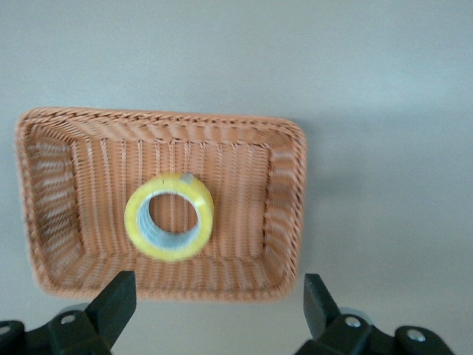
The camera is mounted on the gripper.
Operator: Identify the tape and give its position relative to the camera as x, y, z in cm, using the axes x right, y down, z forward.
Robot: [-9.3, 9.4, 37.5]
